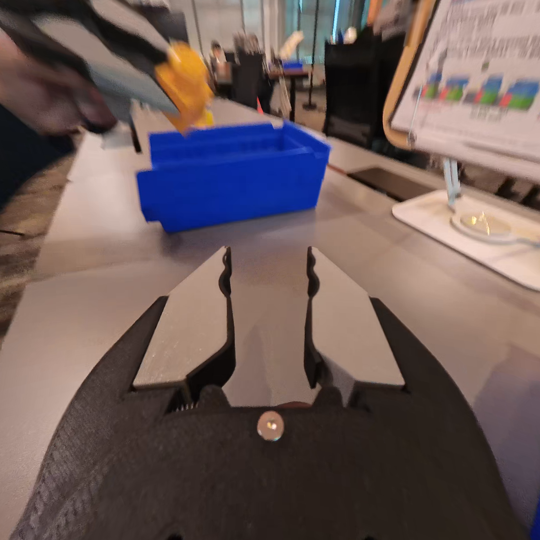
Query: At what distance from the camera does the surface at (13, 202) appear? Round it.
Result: 218 cm.
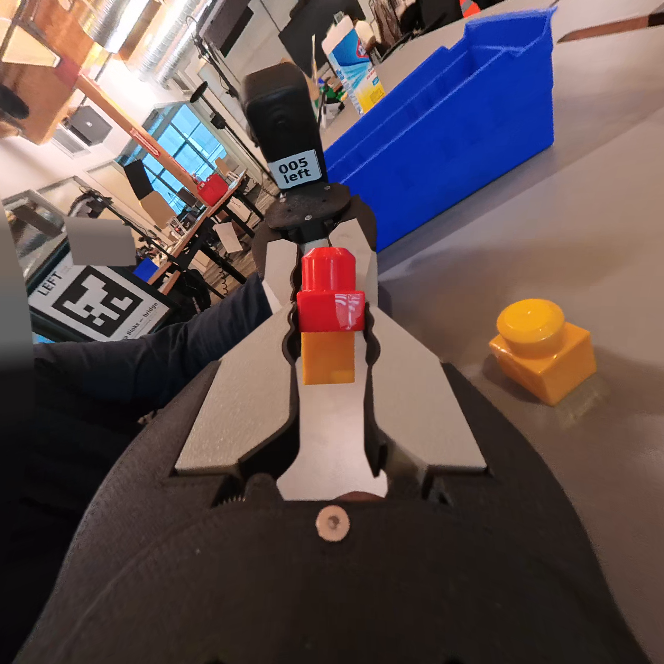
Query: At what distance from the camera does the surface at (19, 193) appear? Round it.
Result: 344 cm.
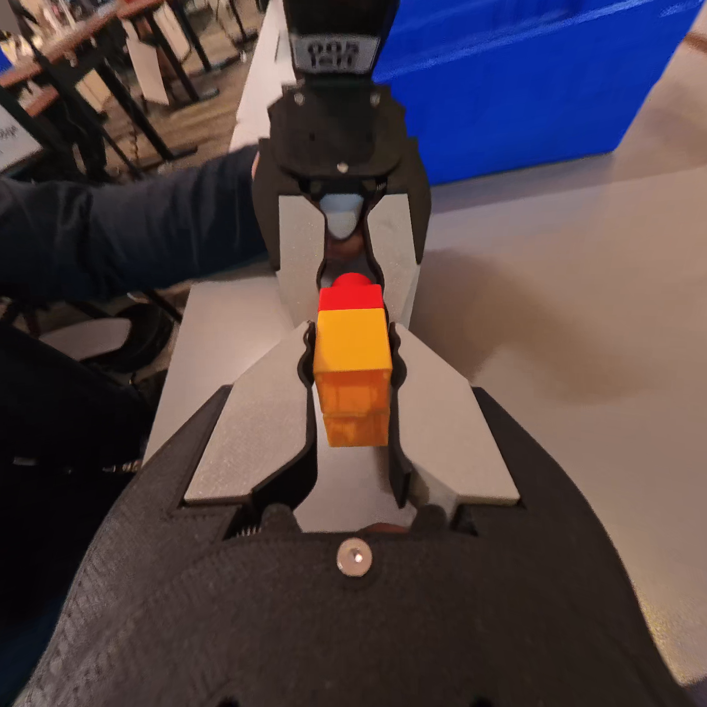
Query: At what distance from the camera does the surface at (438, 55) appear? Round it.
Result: 36 cm.
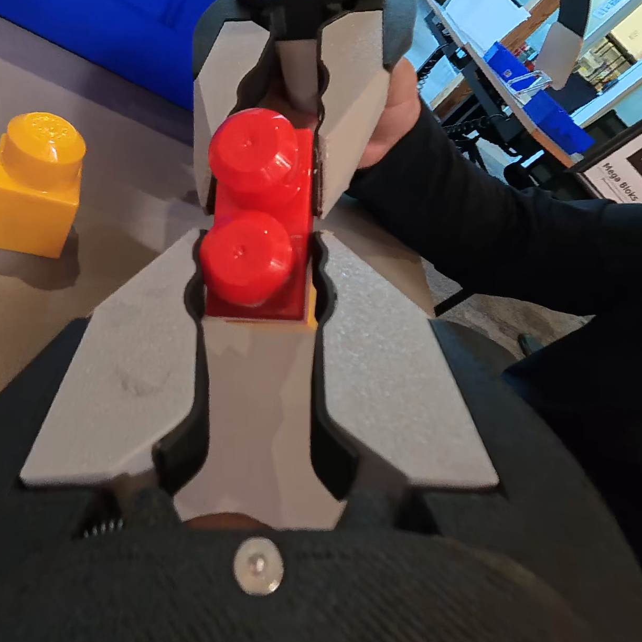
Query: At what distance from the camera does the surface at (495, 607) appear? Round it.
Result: 5 cm.
